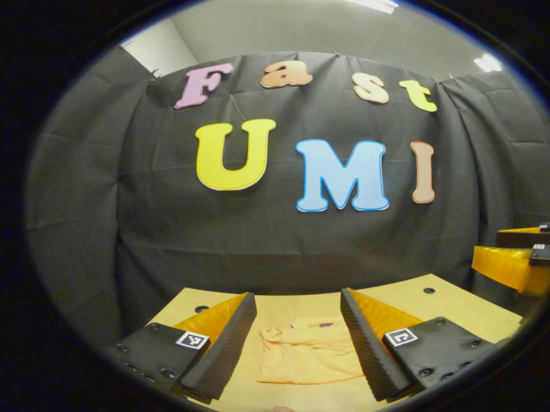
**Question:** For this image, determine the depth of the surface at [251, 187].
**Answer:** approx. 70.5 cm

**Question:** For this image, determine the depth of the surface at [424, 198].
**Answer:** approx. 60.6 cm

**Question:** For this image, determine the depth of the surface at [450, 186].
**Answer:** approx. 59.8 cm

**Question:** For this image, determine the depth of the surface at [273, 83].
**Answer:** approx. 67.5 cm

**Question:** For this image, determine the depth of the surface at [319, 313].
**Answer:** approx. 50.6 cm

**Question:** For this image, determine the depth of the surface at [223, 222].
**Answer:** approx. 71.3 cm

